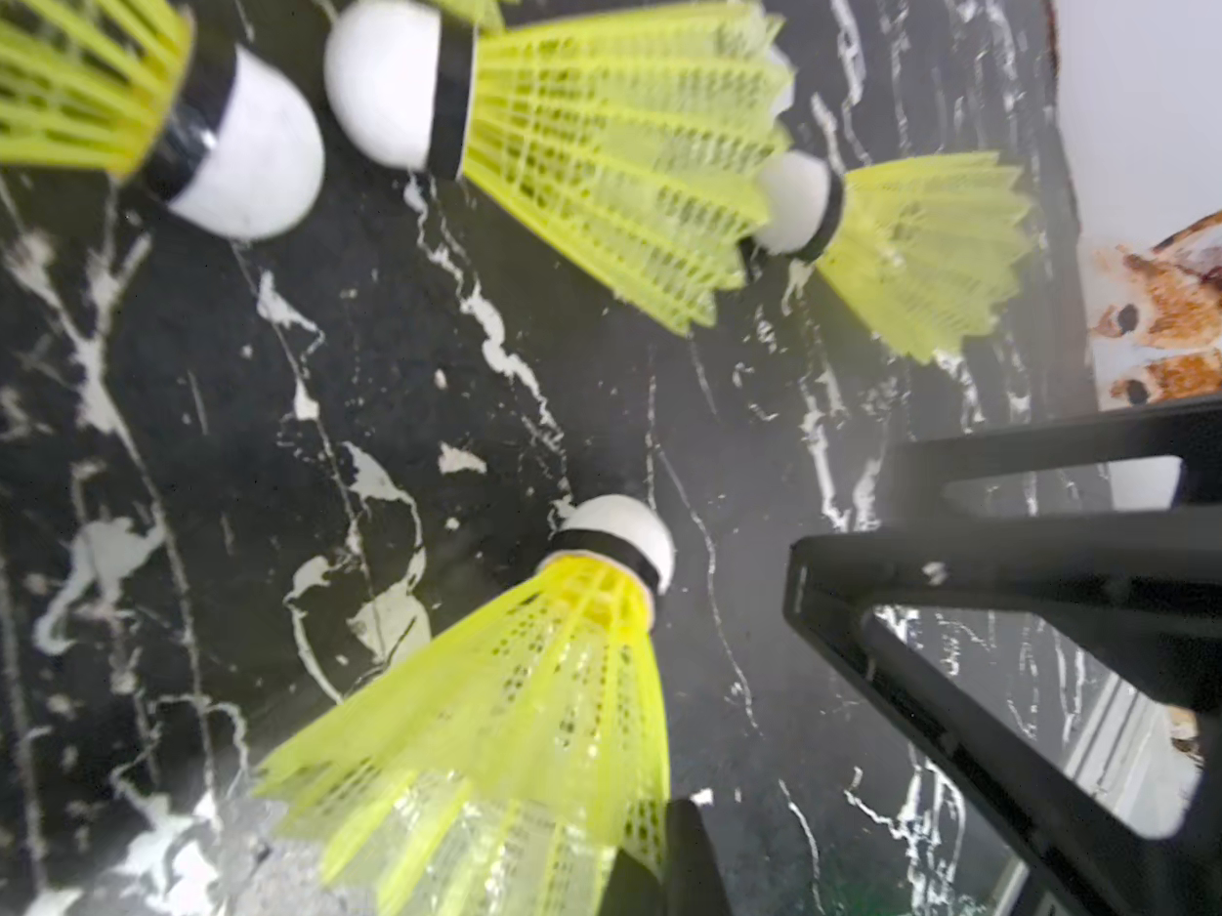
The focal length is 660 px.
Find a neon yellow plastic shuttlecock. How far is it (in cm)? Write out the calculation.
Location: (606, 118)
Edges: (383, 163), (762, 167)
Span in the image = √((762 - 383)² + (167 - 163)²) = 379 px
True span ≈ 7.0 cm
Depth = focal length × true span / span in the image = 660 × 7.0 / 379 = 12.2 cm
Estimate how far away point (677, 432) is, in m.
0.181
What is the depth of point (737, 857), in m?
0.195
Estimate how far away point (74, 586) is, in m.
0.100
